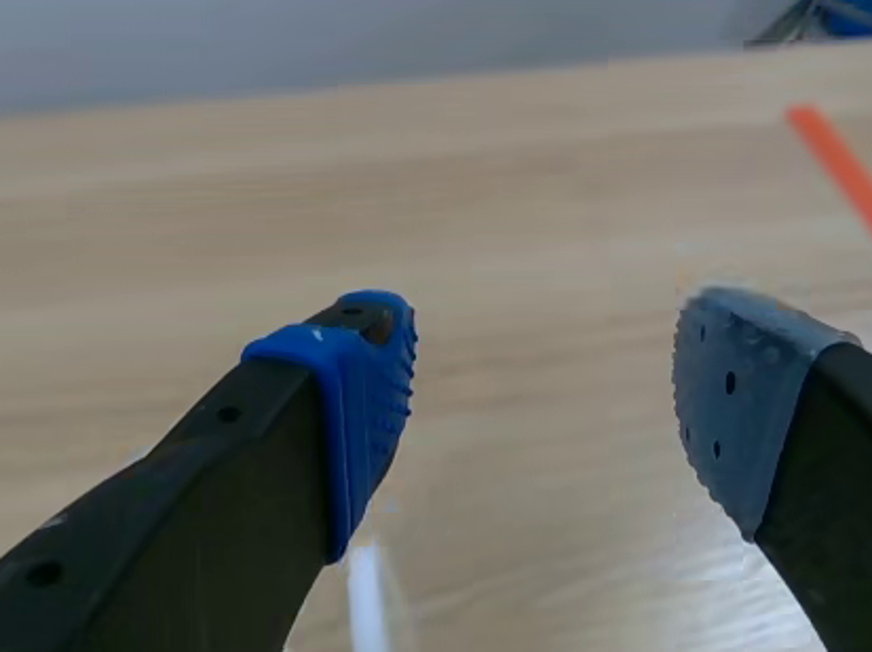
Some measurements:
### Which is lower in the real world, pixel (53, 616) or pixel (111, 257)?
Pixel (111, 257).

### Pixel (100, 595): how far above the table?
About 7.9 inches.

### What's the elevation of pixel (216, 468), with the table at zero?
About 7.5 inches.

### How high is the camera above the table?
About 10.6 inches.

